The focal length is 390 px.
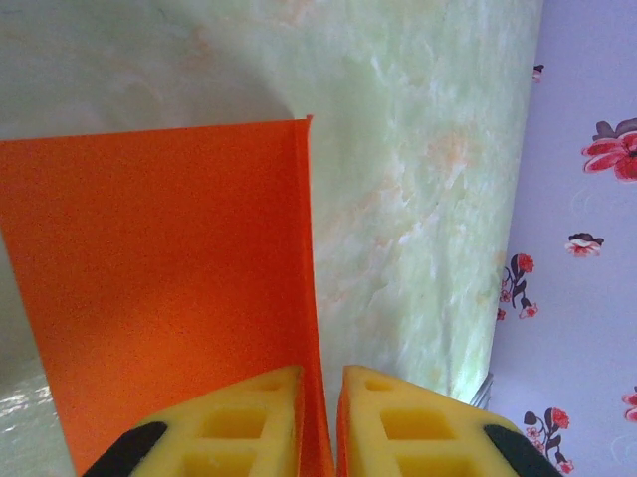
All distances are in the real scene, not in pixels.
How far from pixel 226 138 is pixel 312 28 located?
6.4 centimetres

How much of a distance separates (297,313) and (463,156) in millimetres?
240

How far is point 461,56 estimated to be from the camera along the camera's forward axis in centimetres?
29.4

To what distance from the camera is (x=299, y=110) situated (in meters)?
0.152

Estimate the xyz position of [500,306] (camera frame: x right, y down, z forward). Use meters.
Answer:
(0.298, 0.112, 0.638)

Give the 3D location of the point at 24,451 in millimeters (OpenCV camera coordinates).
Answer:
(-69, 50, 91)

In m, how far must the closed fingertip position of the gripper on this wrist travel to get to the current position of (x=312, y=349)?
0.086

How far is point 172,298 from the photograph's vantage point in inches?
4.54

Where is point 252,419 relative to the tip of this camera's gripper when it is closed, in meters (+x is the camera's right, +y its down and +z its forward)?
(-0.013, 0.004, -0.024)

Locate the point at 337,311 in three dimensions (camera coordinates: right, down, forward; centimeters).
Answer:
(1.0, 3.8, 20.0)

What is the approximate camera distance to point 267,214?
141mm

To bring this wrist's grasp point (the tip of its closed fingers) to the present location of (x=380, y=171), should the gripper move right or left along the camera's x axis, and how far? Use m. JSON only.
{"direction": "right", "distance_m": 0.033}

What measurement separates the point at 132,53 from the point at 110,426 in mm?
99

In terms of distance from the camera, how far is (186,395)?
0.125 m

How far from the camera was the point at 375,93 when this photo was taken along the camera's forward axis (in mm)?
198

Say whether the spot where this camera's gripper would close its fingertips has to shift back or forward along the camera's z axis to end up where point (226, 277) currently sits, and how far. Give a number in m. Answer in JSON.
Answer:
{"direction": "forward", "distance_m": 0.035}

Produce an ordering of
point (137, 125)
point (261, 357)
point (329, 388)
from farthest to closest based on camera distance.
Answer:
point (329, 388), point (261, 357), point (137, 125)

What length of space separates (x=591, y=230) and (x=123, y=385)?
2.073ft

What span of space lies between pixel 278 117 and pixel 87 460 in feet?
0.395

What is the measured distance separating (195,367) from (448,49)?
10.23 inches

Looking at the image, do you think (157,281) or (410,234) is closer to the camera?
(157,281)

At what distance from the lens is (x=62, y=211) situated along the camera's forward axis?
0.089 meters

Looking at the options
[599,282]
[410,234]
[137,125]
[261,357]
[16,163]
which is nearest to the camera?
[16,163]

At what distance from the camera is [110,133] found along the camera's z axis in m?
0.096

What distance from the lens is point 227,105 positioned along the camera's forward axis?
12.4 centimetres

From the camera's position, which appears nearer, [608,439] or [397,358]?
[397,358]

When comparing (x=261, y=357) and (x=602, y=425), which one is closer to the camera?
(x=261, y=357)
